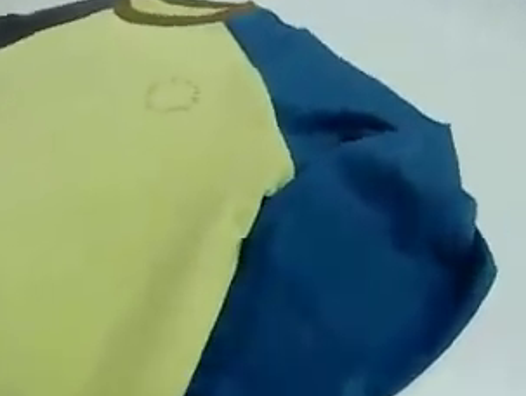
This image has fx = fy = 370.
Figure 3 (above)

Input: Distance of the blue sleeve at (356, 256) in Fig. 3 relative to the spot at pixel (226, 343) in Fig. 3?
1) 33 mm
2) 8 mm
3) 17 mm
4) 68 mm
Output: 4
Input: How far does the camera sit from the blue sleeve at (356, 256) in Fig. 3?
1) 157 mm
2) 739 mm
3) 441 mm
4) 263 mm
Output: 1
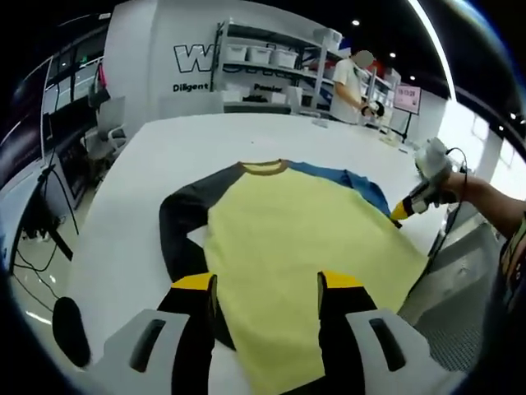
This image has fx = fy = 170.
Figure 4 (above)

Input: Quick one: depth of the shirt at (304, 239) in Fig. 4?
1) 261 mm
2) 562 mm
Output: 1
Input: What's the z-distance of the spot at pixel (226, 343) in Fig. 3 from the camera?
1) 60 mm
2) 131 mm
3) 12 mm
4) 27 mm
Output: 2
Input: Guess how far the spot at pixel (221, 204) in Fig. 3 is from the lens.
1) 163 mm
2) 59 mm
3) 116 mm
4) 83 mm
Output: 1
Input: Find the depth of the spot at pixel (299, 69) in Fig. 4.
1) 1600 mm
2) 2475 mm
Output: 2
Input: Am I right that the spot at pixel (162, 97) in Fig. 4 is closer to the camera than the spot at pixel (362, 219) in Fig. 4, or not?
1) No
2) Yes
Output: 1
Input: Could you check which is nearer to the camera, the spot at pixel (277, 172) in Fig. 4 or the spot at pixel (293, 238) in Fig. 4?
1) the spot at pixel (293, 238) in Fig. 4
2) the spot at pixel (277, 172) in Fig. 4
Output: 1
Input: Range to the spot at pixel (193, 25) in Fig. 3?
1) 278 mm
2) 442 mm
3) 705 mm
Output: 1
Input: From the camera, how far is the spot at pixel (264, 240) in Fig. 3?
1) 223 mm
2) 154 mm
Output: 2
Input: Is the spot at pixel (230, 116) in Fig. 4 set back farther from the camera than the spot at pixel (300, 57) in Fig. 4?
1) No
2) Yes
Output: 1
